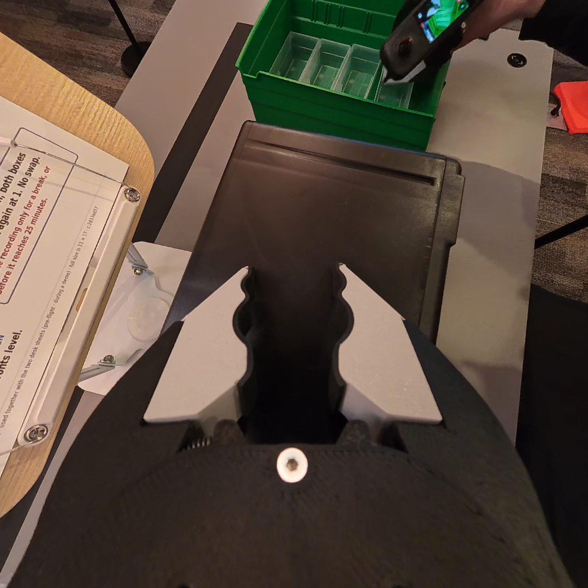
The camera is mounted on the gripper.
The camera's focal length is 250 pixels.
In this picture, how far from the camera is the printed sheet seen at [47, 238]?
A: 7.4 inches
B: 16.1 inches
A: 7.4 inches
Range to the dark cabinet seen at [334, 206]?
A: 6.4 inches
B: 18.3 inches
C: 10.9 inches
A: 6.4 inches
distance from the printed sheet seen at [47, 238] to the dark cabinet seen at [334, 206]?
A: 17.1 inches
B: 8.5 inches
B: 8.5 inches
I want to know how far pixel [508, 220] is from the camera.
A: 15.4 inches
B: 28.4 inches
A: 15.4 inches
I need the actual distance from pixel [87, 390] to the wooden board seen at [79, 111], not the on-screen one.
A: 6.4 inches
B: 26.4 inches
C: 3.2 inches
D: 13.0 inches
D: 13.0 inches
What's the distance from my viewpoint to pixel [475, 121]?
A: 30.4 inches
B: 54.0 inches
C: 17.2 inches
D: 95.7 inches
C: 17.2 inches
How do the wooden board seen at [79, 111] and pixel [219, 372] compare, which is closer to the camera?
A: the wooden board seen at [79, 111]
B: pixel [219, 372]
B: pixel [219, 372]
